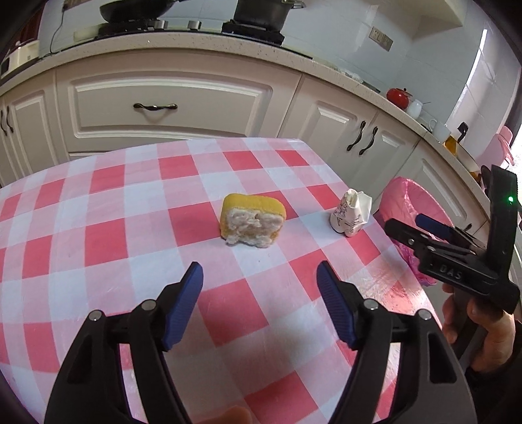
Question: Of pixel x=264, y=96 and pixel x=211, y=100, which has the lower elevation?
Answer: pixel x=211, y=100

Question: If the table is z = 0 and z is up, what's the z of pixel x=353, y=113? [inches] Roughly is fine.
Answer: ~4 in

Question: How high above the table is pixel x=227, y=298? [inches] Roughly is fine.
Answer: ~0 in

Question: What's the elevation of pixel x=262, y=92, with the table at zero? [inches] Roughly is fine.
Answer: ~3 in

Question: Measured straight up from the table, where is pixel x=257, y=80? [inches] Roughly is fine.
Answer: ~4 in

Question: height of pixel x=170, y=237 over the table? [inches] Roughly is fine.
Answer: ~0 in

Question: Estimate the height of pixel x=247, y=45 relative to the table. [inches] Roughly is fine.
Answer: ~7 in

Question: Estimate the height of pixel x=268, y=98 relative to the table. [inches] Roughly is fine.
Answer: ~2 in

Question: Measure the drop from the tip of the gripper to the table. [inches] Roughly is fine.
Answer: ~3 in

